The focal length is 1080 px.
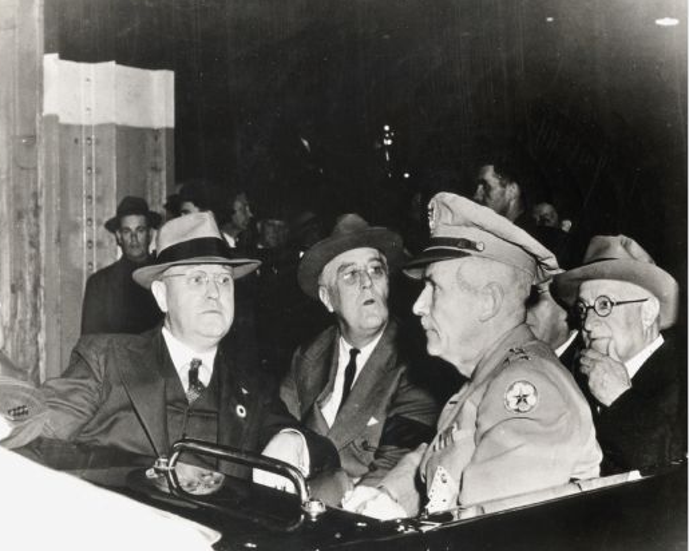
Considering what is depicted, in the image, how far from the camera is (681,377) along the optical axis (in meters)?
3.54

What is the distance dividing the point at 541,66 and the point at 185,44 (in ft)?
3.90

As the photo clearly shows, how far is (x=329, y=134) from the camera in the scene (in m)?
3.57

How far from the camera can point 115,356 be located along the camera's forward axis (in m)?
3.63

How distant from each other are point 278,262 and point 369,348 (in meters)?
0.42

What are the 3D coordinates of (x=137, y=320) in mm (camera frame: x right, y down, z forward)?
(-696, 150, 3633)

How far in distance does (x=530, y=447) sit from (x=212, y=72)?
1598 mm

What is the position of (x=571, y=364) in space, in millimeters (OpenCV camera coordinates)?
(733, 287, 3497)

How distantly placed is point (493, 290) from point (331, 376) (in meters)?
0.61

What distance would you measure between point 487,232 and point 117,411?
4.46 feet

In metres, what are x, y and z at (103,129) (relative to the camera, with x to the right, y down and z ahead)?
(-0.81, -0.49, 3.63)

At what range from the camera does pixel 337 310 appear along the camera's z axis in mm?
3623

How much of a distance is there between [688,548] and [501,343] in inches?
35.1

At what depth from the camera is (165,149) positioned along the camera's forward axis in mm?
3594

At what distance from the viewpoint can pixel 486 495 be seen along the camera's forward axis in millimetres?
3277

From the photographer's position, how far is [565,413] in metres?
3.35

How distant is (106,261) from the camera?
3623 millimetres

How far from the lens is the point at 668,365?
11.6 ft
